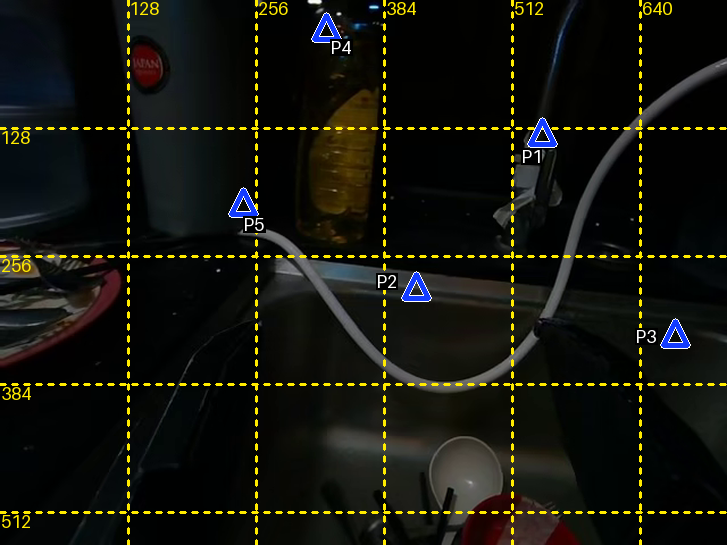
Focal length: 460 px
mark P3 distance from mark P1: 0.243 m
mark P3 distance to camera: 0.464 m
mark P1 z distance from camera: 0.474 m
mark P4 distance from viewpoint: 0.457 m
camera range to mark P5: 0.494 m
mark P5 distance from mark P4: 0.195 m
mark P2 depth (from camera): 0.483 m
